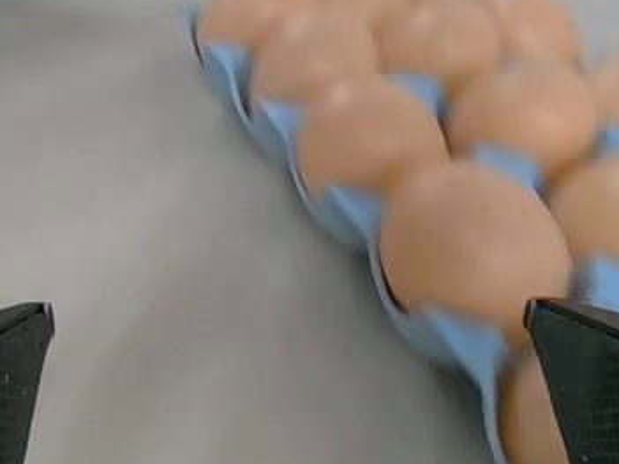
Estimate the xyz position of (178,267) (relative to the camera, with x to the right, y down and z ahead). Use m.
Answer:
(-0.038, 0.010, 0.200)

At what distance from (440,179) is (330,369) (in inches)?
2.14

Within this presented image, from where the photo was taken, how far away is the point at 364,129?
0.610 feet

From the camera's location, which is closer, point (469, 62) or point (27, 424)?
point (27, 424)

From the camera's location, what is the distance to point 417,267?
0.157 meters

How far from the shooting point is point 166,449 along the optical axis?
0.496 ft

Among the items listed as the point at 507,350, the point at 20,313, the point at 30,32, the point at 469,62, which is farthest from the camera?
the point at 30,32

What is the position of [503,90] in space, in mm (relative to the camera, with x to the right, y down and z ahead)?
(55, -40, 205)

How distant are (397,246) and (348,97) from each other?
2.00 inches

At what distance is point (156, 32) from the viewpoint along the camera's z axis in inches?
12.50

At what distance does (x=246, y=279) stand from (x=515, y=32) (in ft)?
0.439

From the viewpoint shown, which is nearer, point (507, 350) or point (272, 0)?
point (507, 350)

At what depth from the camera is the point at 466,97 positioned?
0.212 m

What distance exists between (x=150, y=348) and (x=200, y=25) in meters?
0.130

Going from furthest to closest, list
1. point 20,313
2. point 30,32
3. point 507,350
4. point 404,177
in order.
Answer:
point 30,32
point 404,177
point 507,350
point 20,313

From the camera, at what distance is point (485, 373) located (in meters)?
0.144

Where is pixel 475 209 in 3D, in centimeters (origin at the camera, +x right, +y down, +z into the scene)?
(3.6, -0.5, 15.6)

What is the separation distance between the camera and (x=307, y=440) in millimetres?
158

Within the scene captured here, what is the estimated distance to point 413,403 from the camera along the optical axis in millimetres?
170

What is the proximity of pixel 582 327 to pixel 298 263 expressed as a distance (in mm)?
123

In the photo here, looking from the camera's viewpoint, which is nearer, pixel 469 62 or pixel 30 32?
pixel 469 62

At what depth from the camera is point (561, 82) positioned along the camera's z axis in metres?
0.204

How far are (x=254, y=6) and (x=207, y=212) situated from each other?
3.06 inches
